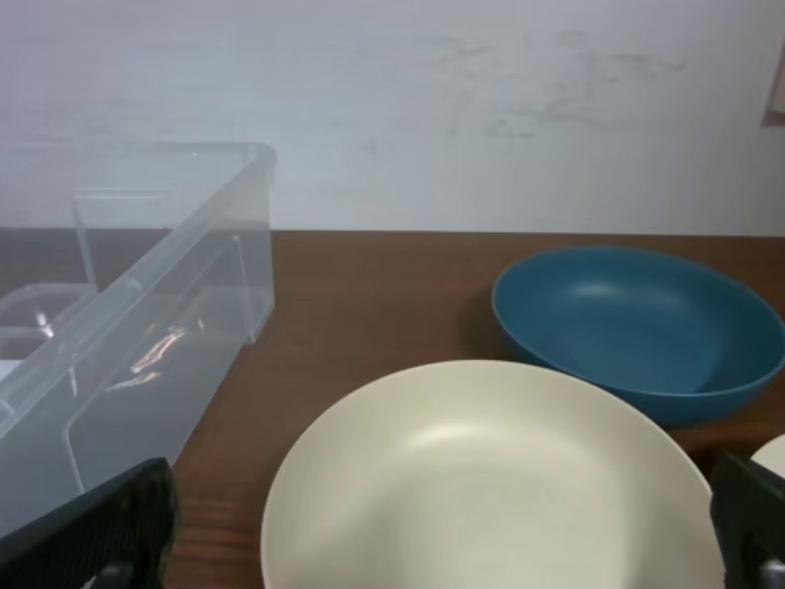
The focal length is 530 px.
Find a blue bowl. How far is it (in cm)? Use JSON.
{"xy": [627, 318], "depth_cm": 45.4}
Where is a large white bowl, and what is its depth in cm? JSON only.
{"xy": [481, 476], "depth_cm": 30.3}
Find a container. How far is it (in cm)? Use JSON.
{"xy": [94, 260], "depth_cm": 48.5}
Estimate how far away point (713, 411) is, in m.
0.309
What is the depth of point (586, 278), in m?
0.472
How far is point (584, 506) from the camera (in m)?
0.285
